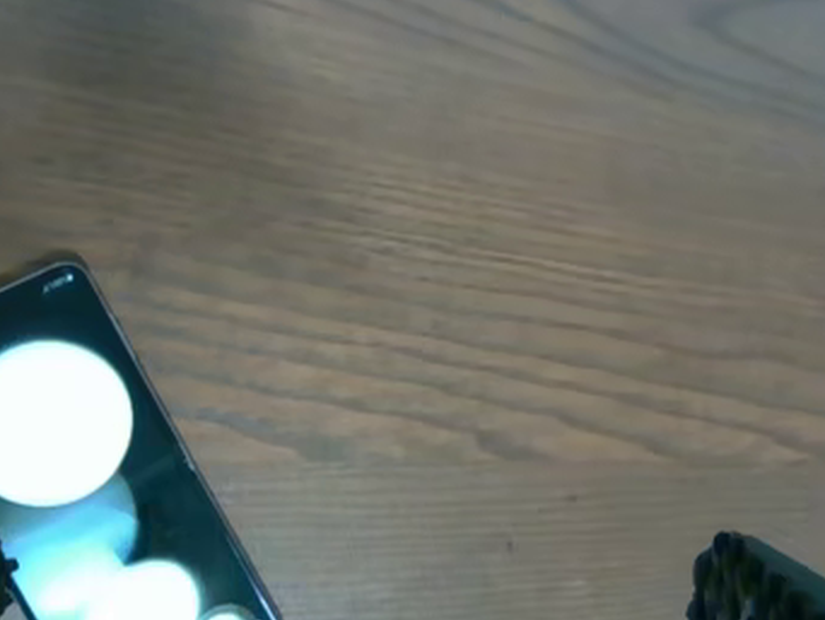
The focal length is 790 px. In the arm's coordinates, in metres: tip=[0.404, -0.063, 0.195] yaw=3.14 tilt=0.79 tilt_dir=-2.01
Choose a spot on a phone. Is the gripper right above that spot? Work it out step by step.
Phone: at (32, 399)
Going straight down, the gripper lands at: (122, 523)
Gap right in the picture ~ -0.033 m
Gap up in the picture ~ 0.041 m
Picture right, in the arm's axes = (cos(yaw), sin(yaw)) = (cos(3.14), sin(3.14)) = (-1.000, 0.002)
Picture up, in the arm's axes = (-sin(yaw), cos(yaw)) = (-0.002, -1.000)
Move = gap right * picture right + gap up * picture up = -0.033 * (-1.000, 0.002) + 0.041 * (-0.002, -1.000) = (0.033, -0.041) m
Target = tip + move = (0.404, -0.063) + (0.033, -0.041) = (0.437, -0.104) m
Length of the move = sqrt(0.033**2 + (-0.041)**2) = 0.053 m
Lined up (within 0.02 m)? 0.053 >= 0.02, so no
